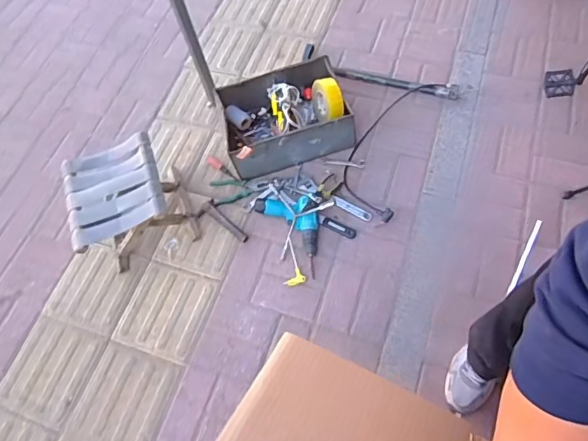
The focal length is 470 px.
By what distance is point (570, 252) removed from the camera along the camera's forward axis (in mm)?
321

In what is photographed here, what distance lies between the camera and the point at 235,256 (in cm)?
144.5

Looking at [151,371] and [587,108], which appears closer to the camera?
[151,371]

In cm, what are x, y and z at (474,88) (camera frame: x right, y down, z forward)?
(60.9, -44.5, 153.8)

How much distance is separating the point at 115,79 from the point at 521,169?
148.9cm

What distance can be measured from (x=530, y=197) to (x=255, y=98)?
920 millimetres

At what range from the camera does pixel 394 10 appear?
5.831 ft

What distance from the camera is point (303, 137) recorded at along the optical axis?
1.453 meters

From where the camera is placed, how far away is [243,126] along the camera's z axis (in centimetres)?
157.4

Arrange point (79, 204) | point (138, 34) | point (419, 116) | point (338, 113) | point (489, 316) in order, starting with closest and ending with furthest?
point (489, 316), point (79, 204), point (338, 113), point (419, 116), point (138, 34)

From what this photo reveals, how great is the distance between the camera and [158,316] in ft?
4.595

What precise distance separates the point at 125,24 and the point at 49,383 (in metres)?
1.351

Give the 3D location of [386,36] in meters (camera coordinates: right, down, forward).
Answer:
(0.347, -0.688, 1.700)

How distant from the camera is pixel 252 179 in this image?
152.2 cm

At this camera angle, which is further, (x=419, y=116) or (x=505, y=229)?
(x=419, y=116)

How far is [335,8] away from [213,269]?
3.690ft

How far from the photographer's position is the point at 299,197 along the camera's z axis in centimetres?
147.1

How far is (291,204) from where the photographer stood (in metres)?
1.465

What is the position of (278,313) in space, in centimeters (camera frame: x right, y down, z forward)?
(-4.2, 25.9, 136.8)

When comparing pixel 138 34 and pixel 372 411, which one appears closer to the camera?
pixel 372 411

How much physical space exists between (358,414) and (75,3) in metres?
1.986

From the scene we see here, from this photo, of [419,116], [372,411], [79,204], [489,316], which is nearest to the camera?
[372,411]

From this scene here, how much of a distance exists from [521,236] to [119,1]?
1786mm
